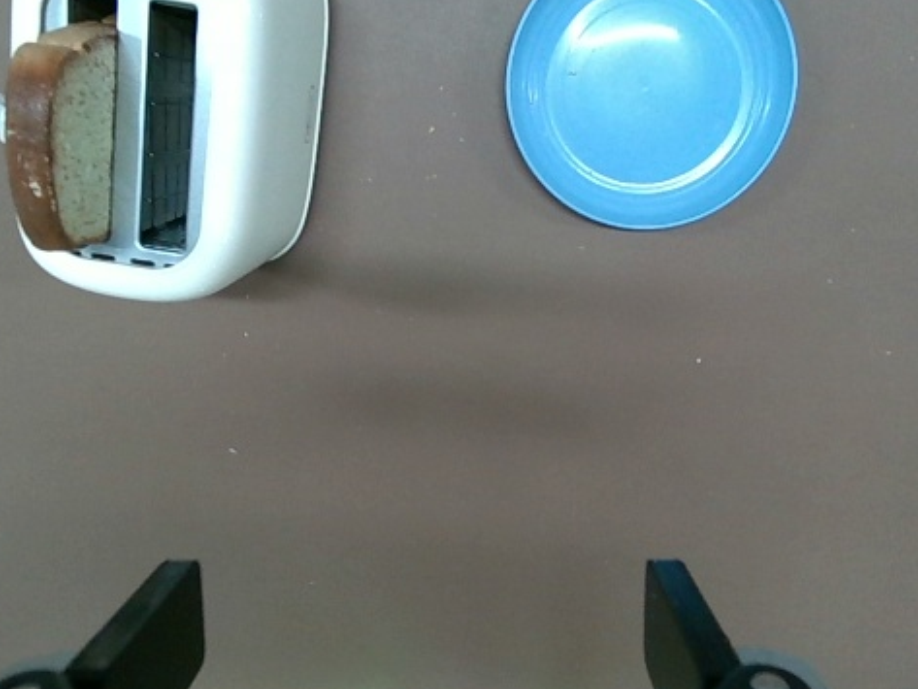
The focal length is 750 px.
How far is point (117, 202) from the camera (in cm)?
40.2
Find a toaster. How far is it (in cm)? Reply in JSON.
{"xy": [216, 0], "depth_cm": 37.6}
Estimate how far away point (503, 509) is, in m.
0.620
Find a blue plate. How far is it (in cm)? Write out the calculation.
Location: (651, 68)
Endpoints: (507, 79), (796, 79)
Size in pixels = 796 − 507 = 289 px
Real size ≈ 19.7 cm
Distance = focal length × real size ÷ size in pixels = 750 × 19.7 ÷ 289 = 51.1 cm
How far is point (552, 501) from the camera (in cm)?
61.8
